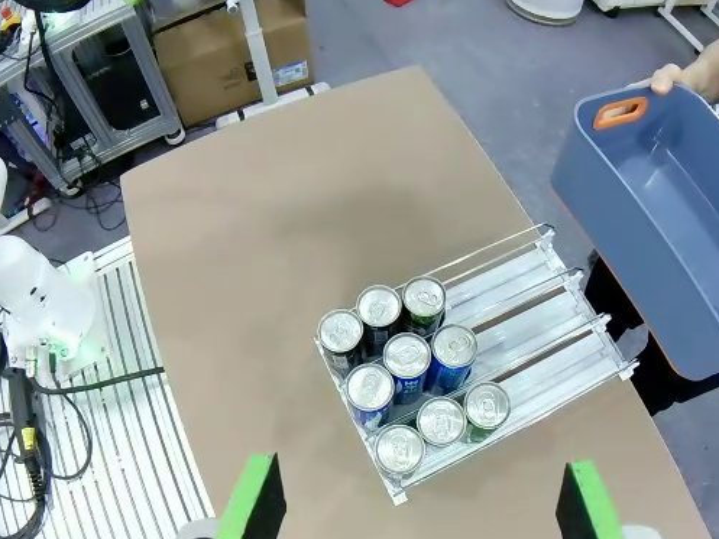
In this image, is the green can at (486, 399) narrower than 20 millimeters? No
In the actual world, the blue can at (453, 341) is how far from the green can at (486, 399)? Report lengths in millimeters. 73 millimeters
